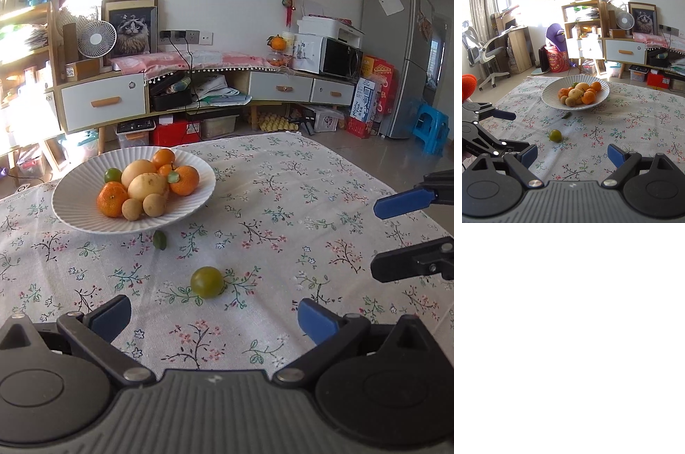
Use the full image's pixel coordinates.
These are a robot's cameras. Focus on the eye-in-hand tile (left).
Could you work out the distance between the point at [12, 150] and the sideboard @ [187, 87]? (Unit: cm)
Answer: 83.9 centimeters
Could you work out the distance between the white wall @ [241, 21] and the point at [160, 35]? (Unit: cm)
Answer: 50.4 centimeters
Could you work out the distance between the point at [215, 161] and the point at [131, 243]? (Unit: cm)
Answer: 22.5 centimeters
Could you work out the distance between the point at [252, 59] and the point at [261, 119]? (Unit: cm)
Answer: 39.2 centimeters
